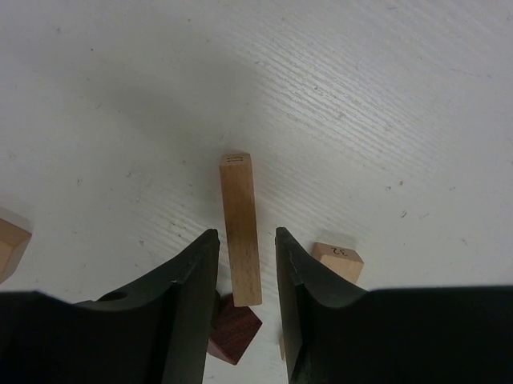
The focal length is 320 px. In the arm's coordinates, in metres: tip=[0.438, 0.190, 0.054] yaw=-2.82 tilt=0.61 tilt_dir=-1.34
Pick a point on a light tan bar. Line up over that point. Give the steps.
Light tan bar: pixel (241, 228)
Going straight down, the gripper lands at: (247, 235)
Error right in the picture ≈ -0.002 m
Error up in the picture ≈ 0.005 m
Picture right, in the arm's axes = (cos(yaw), sin(yaw)) = (cos(-2.82), sin(-2.82)) = (-0.949, -0.316)
Picture up, in the arm's axes = (-sin(yaw), cos(yaw)) = (0.316, -0.949)
Move = error right × picture right + error up × picture up = -0.002 × (-0.949, -0.316) + 0.005 × (0.316, -0.949) = (0.003, -0.004) m
Target = tip + move = (0.438, 0.190) + (0.003, -0.004) = (0.441, 0.186) m
Length of the move = √(0.003² + (-0.004)²) = 0.005 m
Already lined up (within 0.02 m)? 0.005 < 0.02, so yes
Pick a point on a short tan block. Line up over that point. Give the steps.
Short tan block: pixel (338, 259)
Going straight down, the gripper lands at: (247, 235)
Error right in the picture ≈ 0.049 m
Error up in the picture ≈ -0.021 m
Picture right, in the arm's axes = (cos(yaw), sin(yaw)) = (cos(-2.82), sin(-2.82)) = (-0.949, -0.316)
Picture up, in the arm's axes = (-sin(yaw), cos(yaw)) = (0.316, -0.949)
Move = error right × picture right + error up × picture up = 0.049 × (-0.949, -0.316) + (-0.021) × (0.316, -0.949) = (-0.053, 0.004) m
Target = tip + move = (0.438, 0.190) + (-0.053, 0.004) = (0.385, 0.194) m
Length of the move = √((-0.053)² + 0.004²) = 0.053 m
Already lined up (within 0.02 m)? 0.053 ≥ 0.02, so no
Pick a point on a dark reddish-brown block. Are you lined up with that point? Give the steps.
Dark reddish-brown block: pixel (235, 330)
Going straight down, the gripper lands at: (247, 235)
Error right in the picture ≈ -0.007 m
Error up in the picture ≈ -0.066 m
Picture right, in the arm's axes = (cos(yaw), sin(yaw)) = (cos(-2.82), sin(-2.82)) = (-0.949, -0.316)
Picture up, in the arm's axes = (-sin(yaw), cos(yaw)) = (0.316, -0.949)
Move = error right × picture right + error up × picture up = -0.007 × (-0.949, -0.316) + (-0.066) × (0.316, -0.949) = (-0.014, 0.065) m
Target = tip + move = (0.438, 0.190) + (-0.014, 0.065) = (0.424, 0.255) m
Length of the move = √((-0.014)² + 0.065²) = 0.066 m
Lined up (within 0.02 m)? 0.066 ≥ 0.02, so no
